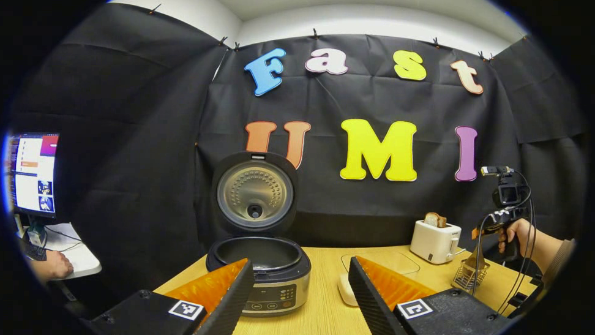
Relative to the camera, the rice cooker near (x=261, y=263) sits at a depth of 0.399m.
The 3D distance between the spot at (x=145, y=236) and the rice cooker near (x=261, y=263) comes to 0.667m.
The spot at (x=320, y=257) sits 0.660m from the camera.
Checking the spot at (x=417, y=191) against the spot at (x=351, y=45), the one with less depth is the spot at (x=417, y=191).
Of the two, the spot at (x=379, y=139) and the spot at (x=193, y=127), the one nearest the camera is the spot at (x=379, y=139).
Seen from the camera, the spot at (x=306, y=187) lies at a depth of 0.819m.
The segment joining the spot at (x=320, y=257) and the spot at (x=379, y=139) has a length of 0.590m.
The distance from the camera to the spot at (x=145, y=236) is 0.633m.
